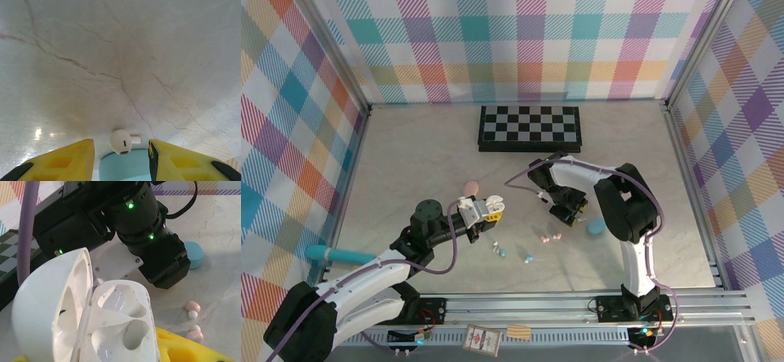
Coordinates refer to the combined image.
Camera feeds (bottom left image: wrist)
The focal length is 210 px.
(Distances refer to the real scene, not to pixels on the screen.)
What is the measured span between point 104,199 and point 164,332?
146 mm

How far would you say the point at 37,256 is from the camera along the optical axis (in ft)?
1.422

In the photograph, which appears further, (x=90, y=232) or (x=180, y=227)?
(x=180, y=227)

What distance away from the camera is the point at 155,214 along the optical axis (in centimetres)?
21.8

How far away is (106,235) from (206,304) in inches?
7.46

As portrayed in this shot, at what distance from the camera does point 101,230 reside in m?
0.210

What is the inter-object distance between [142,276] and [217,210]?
299 mm

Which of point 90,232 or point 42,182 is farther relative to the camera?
point 42,182

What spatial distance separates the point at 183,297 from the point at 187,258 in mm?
71

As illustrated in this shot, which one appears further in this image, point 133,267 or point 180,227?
point 180,227

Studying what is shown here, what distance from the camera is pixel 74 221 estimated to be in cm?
20.0

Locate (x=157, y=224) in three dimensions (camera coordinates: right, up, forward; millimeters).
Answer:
(41, 52, 232)

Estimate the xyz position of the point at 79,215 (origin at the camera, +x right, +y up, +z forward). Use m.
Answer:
(-0.039, 0.054, 0.197)

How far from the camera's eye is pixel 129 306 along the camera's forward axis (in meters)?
0.072

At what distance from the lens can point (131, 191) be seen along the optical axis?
0.187 m

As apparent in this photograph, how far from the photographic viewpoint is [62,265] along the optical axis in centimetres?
6.3

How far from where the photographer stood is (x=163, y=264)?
262 mm
